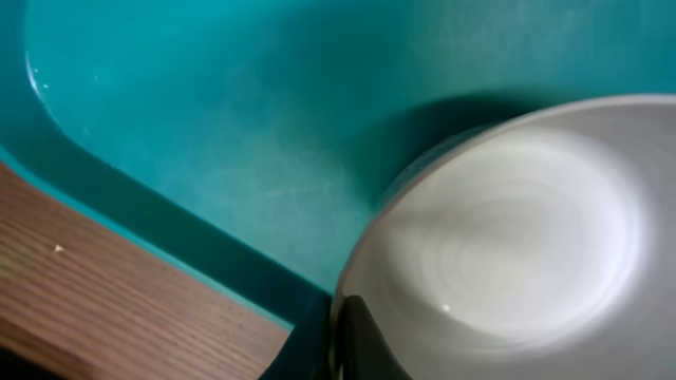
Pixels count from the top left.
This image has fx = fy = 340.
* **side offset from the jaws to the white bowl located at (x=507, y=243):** 57mm to the right
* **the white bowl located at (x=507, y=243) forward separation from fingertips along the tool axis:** 24mm
